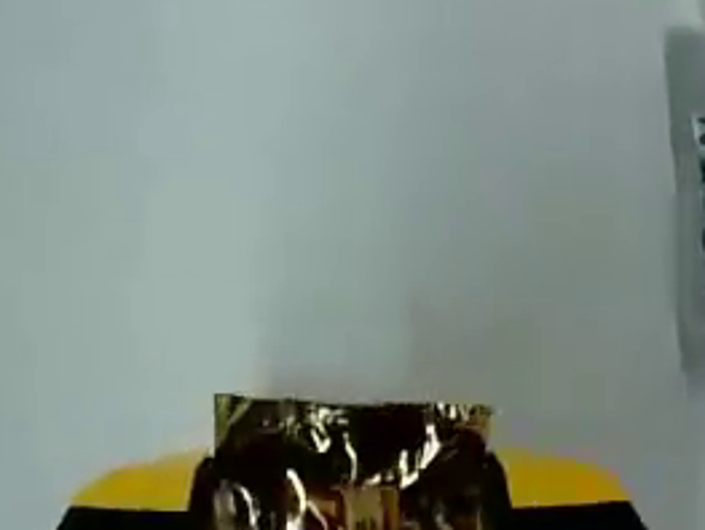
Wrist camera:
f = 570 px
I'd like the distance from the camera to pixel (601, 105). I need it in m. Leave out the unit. 0.162
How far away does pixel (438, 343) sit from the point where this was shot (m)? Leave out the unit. 0.153
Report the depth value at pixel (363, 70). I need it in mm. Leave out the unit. 163
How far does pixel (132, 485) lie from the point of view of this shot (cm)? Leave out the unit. 9.2
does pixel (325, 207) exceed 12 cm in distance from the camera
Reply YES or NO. YES
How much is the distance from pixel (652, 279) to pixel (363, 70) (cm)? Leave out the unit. 10.8
